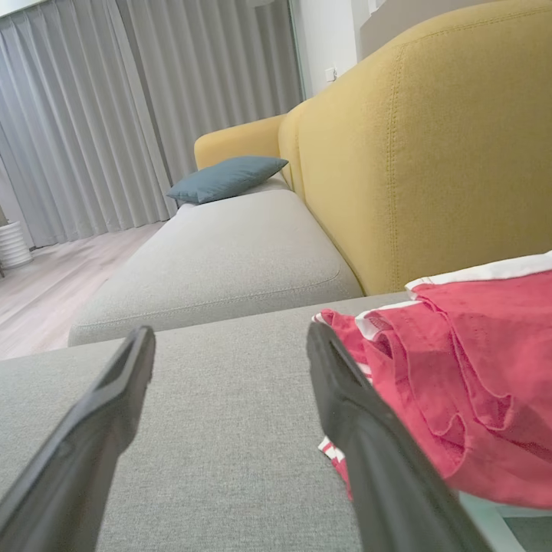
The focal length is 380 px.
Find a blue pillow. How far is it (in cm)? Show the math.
Location: (241, 173)
Endpoints: (176, 199), (278, 158)
Size in the image = √((278 − 176)² + (199 − 158)²) = 110 px
Physical size ≈ 51.9 cm
Depth = focal length × physical size / size in the image = 380 × 51.9 / 110 = 179.3 cm
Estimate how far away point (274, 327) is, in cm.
42.5
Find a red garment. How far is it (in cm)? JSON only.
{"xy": [547, 388], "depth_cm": 18.2}
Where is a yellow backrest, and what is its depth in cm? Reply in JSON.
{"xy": [451, 139], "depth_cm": 47.0}
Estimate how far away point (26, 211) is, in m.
3.98
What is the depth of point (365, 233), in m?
0.61
